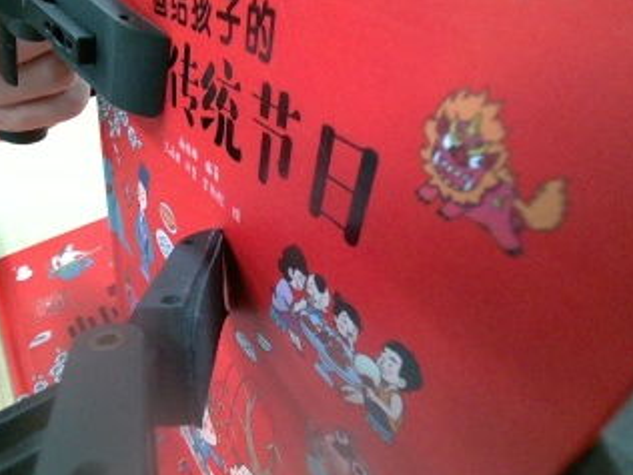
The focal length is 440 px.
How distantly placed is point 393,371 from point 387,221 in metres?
0.022

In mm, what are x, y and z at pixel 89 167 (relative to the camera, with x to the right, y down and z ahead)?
(-210, -65, 384)

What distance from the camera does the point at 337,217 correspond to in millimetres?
67

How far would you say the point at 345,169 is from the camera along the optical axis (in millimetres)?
64

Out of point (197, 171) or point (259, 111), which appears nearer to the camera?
point (259, 111)

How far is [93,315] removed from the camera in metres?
0.242

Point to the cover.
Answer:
[457,199]

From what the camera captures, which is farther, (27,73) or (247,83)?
(27,73)

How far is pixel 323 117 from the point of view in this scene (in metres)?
0.065

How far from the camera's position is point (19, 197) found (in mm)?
349

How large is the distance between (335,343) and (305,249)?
17 millimetres

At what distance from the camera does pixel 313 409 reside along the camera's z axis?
0.085 meters

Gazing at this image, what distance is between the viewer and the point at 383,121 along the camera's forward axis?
0.214 feet

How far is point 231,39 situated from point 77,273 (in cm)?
23.2

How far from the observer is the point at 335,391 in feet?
0.256

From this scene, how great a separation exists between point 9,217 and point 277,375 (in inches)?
13.43

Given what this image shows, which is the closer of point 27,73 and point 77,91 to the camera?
point 27,73

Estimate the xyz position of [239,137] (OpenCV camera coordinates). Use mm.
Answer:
(-15, -19, 83)
